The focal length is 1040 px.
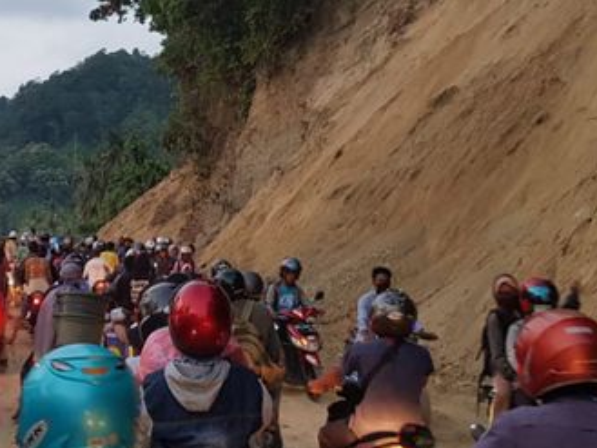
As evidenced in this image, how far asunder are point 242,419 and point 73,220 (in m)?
54.4

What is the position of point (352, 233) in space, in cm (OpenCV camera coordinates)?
(103, 17, 2037)

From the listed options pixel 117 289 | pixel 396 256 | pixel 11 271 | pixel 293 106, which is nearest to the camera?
pixel 117 289

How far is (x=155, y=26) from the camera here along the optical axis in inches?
1312

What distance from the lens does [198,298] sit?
4954 millimetres

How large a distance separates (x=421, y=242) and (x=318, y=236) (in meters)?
3.33

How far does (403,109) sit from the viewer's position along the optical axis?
22.2 metres

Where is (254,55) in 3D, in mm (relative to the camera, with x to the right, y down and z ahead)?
(-1250, -4830, 29666)

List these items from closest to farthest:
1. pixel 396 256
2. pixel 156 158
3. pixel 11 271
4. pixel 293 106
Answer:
1. pixel 396 256
2. pixel 11 271
3. pixel 293 106
4. pixel 156 158

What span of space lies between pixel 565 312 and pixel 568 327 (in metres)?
0.12

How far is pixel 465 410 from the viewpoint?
12.2 m

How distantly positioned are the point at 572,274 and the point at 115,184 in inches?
1473

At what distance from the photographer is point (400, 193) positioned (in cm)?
2002

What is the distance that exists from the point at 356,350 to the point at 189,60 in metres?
27.4

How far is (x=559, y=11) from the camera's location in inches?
777

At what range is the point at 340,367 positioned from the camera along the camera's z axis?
6.78 meters

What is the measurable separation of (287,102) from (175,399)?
80.4 feet

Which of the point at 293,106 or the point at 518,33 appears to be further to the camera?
the point at 293,106

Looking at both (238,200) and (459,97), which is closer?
(459,97)

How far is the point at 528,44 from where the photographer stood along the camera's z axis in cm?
1988

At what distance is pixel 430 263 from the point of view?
17.7 m

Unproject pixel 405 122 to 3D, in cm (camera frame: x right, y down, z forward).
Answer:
(218, -210, 2176)

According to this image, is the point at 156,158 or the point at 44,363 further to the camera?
the point at 156,158
